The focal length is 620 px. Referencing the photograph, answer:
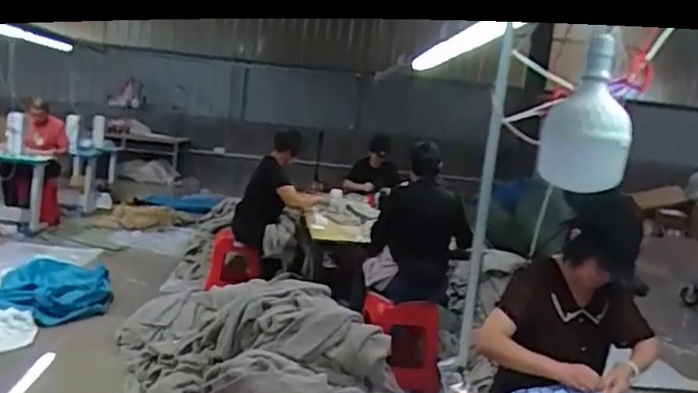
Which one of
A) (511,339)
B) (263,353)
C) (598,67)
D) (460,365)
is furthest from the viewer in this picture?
(263,353)

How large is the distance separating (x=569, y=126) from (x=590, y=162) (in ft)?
0.198

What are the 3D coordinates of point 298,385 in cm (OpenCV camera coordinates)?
(-16.9, 63.8, 210.4)

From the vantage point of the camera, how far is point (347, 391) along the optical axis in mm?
2170

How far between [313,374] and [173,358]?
79.9 centimetres

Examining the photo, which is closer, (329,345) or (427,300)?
(329,345)

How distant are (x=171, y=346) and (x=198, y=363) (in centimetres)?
38.9

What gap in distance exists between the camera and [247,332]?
248.4 cm

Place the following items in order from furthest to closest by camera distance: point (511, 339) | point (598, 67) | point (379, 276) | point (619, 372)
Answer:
1. point (379, 276)
2. point (511, 339)
3. point (619, 372)
4. point (598, 67)

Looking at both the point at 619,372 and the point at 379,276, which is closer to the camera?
the point at 619,372

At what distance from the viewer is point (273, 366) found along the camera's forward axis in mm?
2108

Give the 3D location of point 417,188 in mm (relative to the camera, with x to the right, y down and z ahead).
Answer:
(318, -38, 2890)

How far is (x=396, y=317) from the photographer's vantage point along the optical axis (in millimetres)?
2812

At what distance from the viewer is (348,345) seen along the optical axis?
2226mm

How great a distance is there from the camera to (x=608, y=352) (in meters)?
1.772

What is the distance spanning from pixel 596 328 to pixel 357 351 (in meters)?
0.835

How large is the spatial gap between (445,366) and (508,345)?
0.537 metres

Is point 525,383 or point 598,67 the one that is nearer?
point 598,67

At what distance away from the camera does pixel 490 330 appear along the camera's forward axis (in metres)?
1.761

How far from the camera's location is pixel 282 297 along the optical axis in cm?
242.6

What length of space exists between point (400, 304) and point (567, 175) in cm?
203.3

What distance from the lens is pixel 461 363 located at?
4.209ft

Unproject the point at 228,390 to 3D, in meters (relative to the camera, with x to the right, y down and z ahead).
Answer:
(-0.399, 0.640, 2.060)
